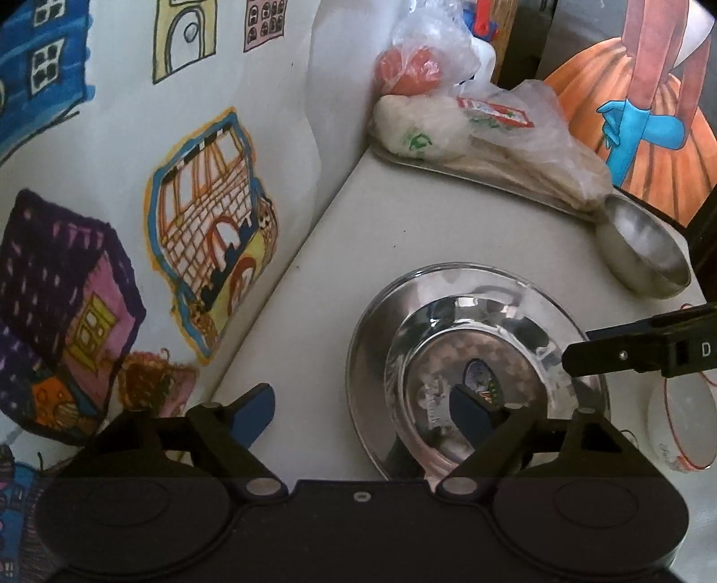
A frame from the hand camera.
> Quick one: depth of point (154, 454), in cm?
6.2 cm.
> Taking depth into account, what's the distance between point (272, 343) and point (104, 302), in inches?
4.4 in.
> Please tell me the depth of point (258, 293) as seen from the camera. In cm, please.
18.3 cm.
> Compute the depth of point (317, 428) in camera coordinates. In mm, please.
161 mm.
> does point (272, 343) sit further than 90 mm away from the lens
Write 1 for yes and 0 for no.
1
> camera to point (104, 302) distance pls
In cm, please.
7.9 cm.
